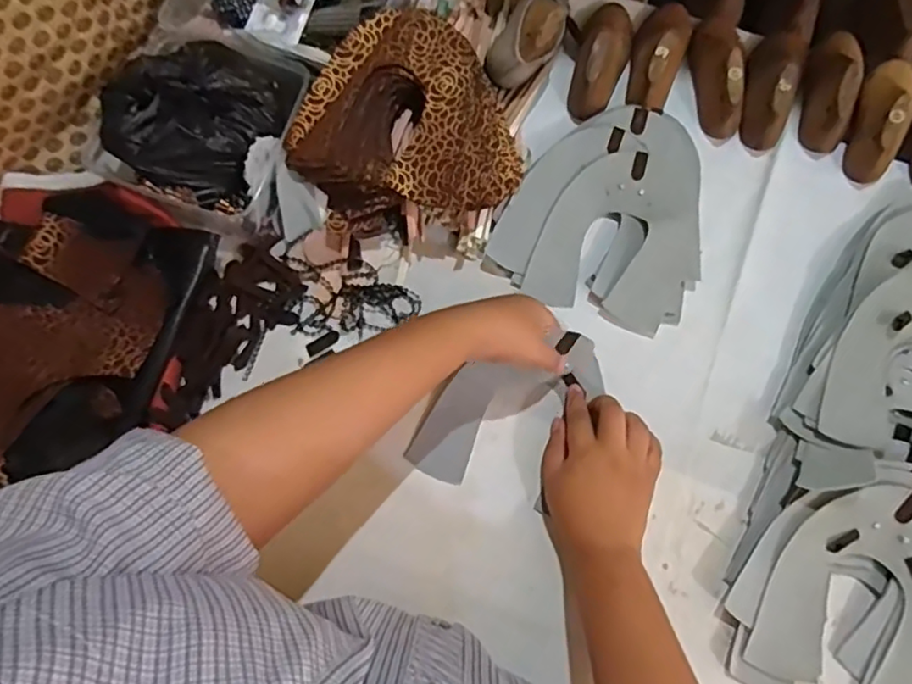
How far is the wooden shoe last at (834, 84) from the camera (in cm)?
58.9
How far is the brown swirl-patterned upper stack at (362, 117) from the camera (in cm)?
55.2
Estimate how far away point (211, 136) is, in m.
0.495
